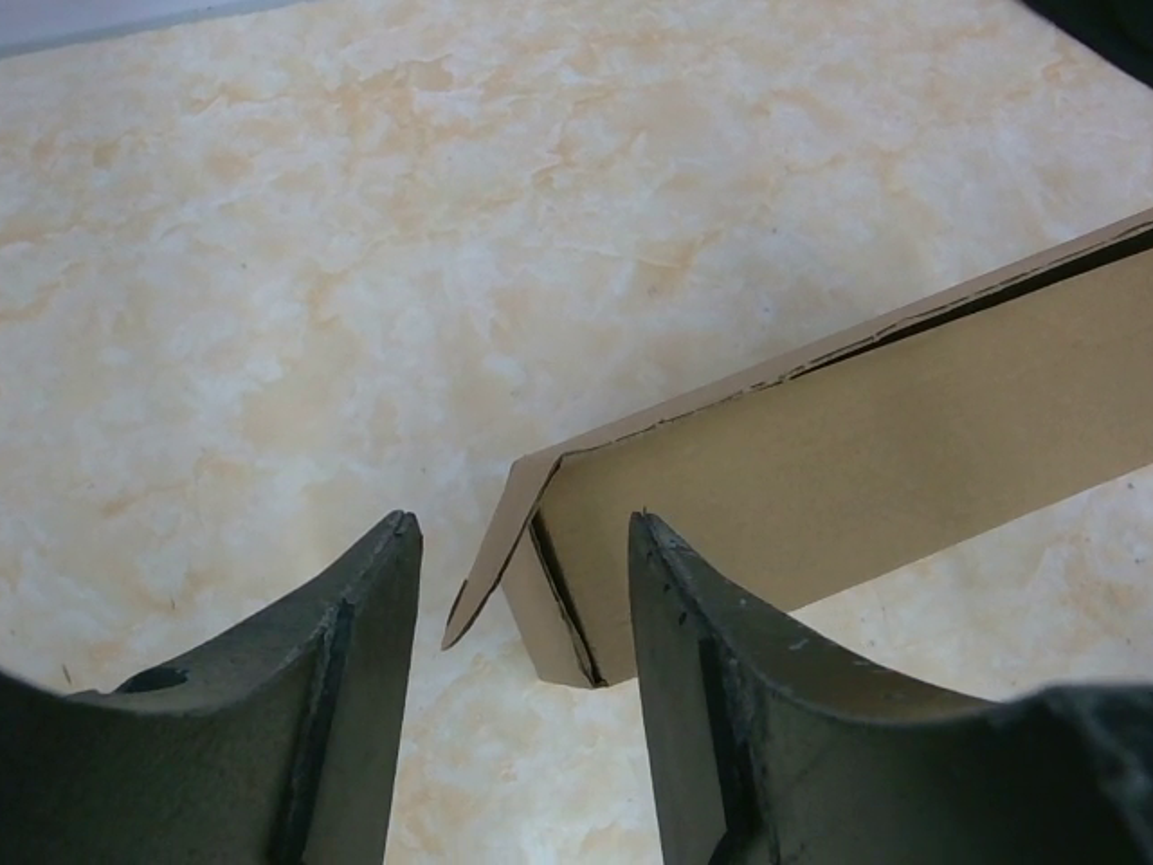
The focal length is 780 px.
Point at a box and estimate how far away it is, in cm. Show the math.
Pixel: (883, 442)
Endpoints: (831, 337), (918, 557)
Span in pixels = √((918 - 831)² + (557 - 337)²) = 237 px
Real span ≈ 6.5 cm
Depth = focal length × real span / span in pixels = 780 × 6.5 / 237 = 21.4 cm
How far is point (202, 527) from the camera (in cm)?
39.0
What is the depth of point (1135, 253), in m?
0.235
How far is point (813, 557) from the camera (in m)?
0.211
